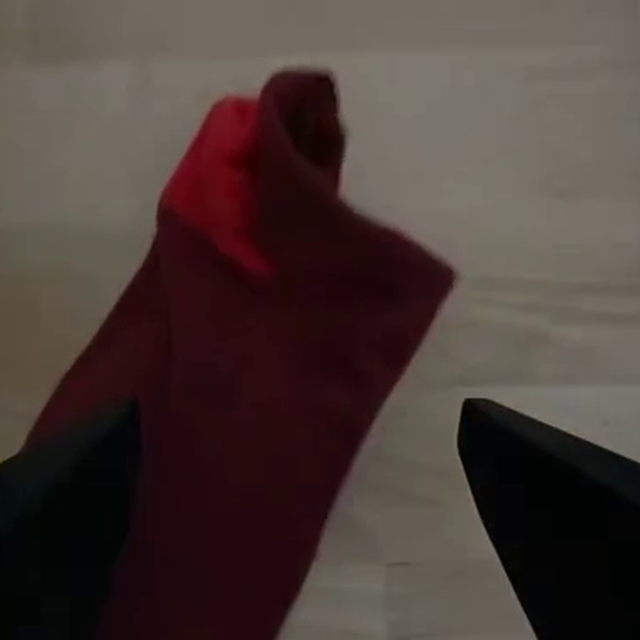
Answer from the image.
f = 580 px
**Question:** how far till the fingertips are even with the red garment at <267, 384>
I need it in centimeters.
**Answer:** approx. 3.2cm

